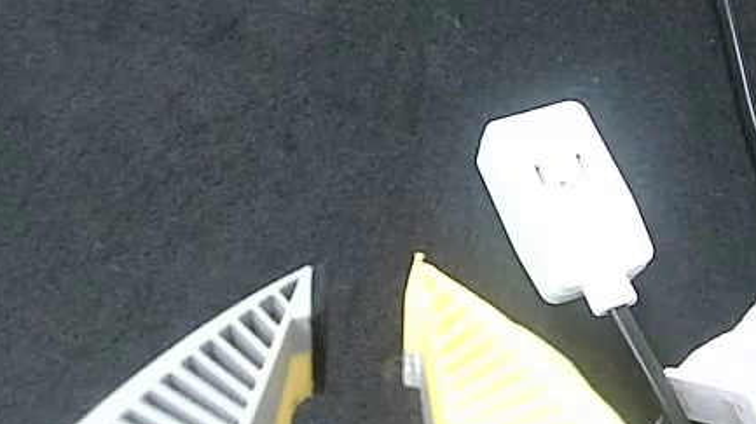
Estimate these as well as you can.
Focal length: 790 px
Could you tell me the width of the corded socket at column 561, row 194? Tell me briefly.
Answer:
Roughly 3.4 centimeters.
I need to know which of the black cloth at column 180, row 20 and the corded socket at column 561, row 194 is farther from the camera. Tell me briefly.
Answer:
It would be the black cloth.
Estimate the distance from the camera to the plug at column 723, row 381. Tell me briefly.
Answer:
I'd say 18.5 centimeters.
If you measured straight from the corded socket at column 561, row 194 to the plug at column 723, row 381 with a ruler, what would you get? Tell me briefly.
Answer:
Roughly 5.7 centimeters in a straight line.
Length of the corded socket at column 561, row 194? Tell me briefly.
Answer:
Roughly 5.5 centimeters at its longest.
